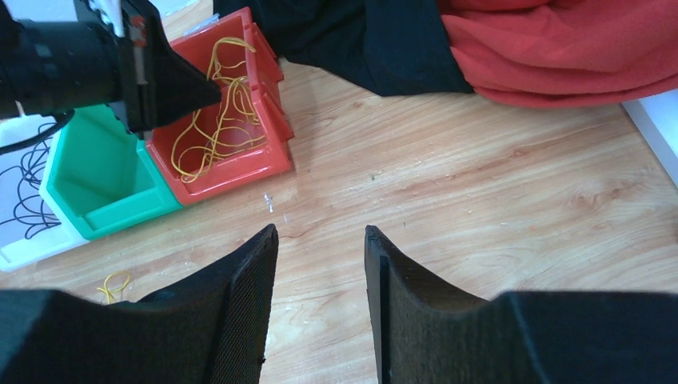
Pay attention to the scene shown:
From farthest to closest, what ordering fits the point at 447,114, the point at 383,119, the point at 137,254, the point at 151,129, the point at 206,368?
the point at 137,254
the point at 383,119
the point at 447,114
the point at 151,129
the point at 206,368

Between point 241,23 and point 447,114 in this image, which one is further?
point 241,23

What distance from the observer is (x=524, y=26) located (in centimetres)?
30.9

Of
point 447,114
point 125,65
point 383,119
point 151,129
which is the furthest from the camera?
point 383,119

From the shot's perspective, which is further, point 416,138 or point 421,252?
point 416,138

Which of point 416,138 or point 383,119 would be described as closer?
point 416,138

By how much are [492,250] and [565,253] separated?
0.048 meters

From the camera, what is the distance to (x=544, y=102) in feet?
0.778

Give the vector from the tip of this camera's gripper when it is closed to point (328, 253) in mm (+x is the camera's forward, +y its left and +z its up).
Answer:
(152, 1, -36)

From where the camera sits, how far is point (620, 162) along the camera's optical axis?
0.255 m

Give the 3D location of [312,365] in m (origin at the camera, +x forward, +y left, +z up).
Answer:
(0.267, 0.018, -0.137)

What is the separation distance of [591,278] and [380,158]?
184 millimetres

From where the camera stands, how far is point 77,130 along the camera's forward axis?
40.7 cm

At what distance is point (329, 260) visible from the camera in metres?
0.298

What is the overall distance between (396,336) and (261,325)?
5.7 cm

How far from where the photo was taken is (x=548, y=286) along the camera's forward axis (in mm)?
237

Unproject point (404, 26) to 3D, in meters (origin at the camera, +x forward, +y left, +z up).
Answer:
(0.297, -0.060, 0.143)

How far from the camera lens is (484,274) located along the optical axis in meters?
0.254

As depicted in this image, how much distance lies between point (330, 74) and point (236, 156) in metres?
0.148

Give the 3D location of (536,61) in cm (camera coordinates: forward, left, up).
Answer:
(20.0, -11.8, 7.6)

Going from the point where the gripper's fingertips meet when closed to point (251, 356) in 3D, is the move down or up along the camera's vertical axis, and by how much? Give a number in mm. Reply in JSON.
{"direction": "down", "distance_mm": 32}

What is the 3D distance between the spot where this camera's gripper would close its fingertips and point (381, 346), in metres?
0.057

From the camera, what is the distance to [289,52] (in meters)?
0.410

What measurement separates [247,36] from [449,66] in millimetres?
198

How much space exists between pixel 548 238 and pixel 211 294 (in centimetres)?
25.3

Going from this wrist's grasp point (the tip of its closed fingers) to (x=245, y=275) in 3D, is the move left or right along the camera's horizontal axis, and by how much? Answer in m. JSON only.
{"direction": "left", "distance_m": 0.020}

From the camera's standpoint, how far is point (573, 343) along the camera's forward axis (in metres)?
0.031
